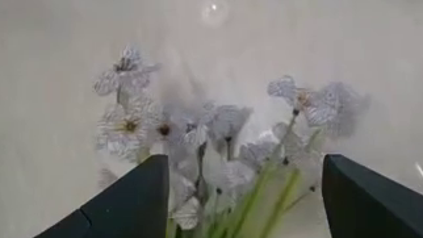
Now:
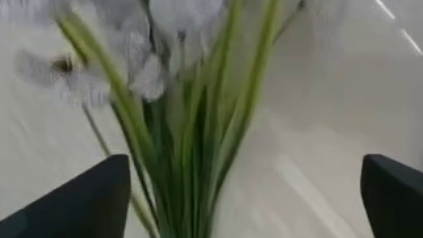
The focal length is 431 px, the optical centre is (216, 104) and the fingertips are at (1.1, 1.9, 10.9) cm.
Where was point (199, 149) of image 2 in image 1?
out of view
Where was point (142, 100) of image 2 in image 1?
[177, 227]
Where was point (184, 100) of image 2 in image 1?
[208, 236]
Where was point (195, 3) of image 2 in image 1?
[234, 171]
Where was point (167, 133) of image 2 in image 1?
out of view
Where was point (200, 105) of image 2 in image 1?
out of view
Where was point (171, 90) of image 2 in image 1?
[201, 225]
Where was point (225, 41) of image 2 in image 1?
[248, 202]
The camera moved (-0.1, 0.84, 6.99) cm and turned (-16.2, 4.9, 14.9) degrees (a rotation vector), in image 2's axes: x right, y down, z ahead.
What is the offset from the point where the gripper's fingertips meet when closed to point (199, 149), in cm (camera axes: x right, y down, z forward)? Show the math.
Match in image 1: out of view, so can't triangulate
Depth: about 18.6 cm
Right of the camera = (x - centre x) * depth / focal length = (199 - 216) * 18.6 / 431 = -0.7 cm
Down from the camera = (y - centre y) * depth / focal length = (149 - 104) * 18.6 / 431 = 1.9 cm
Offset = (right, down, depth) - fingertips = (-0.7, 1.9, 18.6) - (1.1, 1.9, 10.9) = (-1.8, 0.0, 7.7) cm
Between the fingers? no
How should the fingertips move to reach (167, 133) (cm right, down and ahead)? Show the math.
Match in image 1: out of view, so can't triangulate
Depth: about 18.2 cm
Right of the camera = (x - centre x) * depth / focal length = (167 - 216) * 18.2 / 431 = -2.1 cm
Down from the camera = (y - centre y) * depth / focal length = (133 - 104) * 18.2 / 431 = 1.2 cm
Offset = (right, down, depth) - fingertips = (-2.1, 1.2, 18.2) - (1.1, 1.9, 10.9) = (-3.2, -0.7, 7.3) cm
Between the fingers? no
